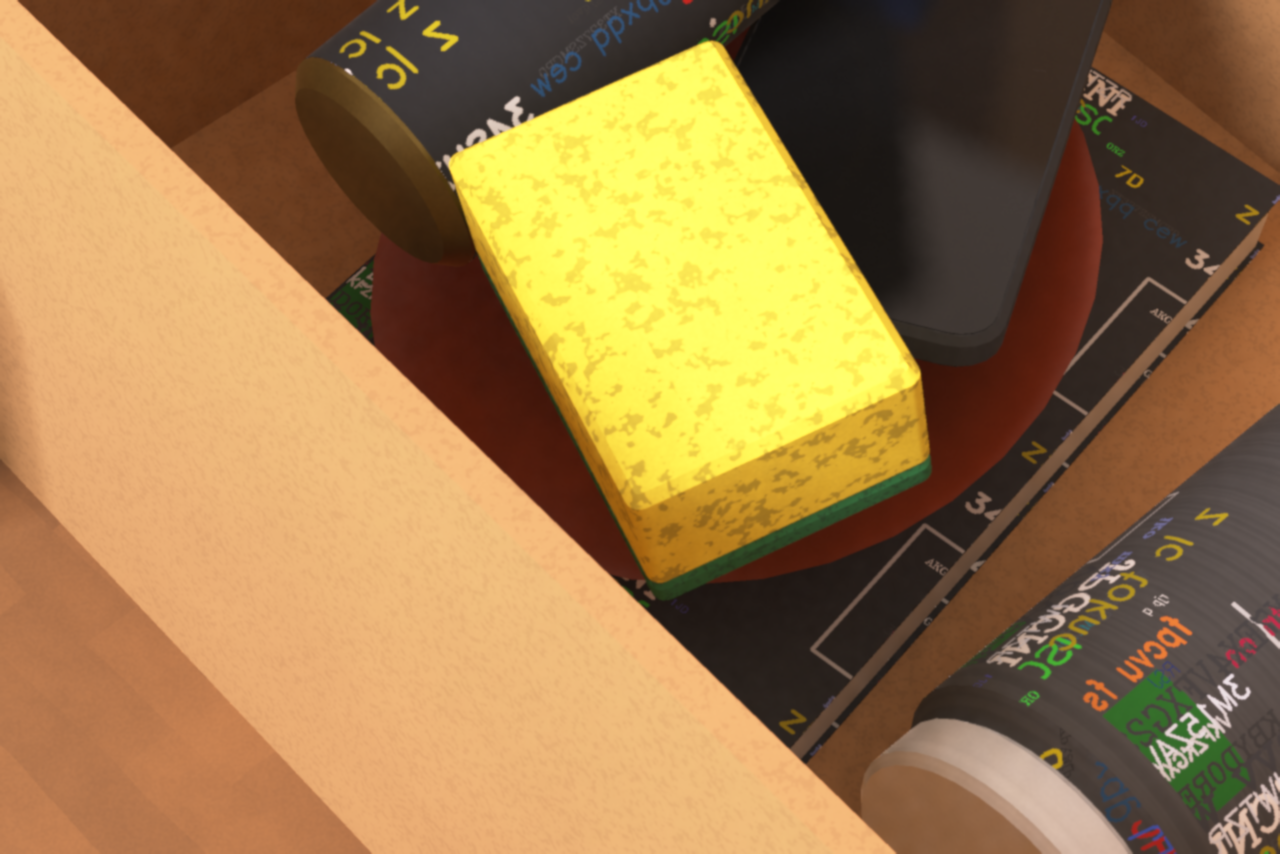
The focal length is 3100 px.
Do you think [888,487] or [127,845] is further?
[127,845]

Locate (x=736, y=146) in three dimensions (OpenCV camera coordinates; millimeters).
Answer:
(18, -53, 582)

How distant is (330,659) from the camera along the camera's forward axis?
1.999 feet

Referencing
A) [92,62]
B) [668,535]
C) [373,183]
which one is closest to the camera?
[668,535]

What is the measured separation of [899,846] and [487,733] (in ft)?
0.351

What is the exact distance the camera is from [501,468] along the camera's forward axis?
67.2 cm

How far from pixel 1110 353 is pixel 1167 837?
16.0 centimetres

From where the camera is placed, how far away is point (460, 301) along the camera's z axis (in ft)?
2.294

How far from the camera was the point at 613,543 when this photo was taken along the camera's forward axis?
655 mm

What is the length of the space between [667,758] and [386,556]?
75 millimetres

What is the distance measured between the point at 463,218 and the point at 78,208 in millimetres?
81

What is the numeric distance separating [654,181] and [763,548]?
0.072m

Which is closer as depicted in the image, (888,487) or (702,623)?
(888,487)

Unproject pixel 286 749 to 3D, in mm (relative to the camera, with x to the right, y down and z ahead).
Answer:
(-76, 69, 664)

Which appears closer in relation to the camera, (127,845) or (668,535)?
(668,535)

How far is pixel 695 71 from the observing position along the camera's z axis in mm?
592

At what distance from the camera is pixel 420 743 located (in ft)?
1.957

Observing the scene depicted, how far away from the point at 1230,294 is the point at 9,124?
318mm

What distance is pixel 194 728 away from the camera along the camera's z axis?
0.672 meters

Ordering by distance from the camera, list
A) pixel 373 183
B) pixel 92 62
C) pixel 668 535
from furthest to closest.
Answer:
1. pixel 92 62
2. pixel 373 183
3. pixel 668 535

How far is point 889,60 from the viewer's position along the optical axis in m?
0.670

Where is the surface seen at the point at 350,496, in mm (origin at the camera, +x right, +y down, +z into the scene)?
(-52, 12, 551)

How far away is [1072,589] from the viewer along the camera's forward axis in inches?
24.82
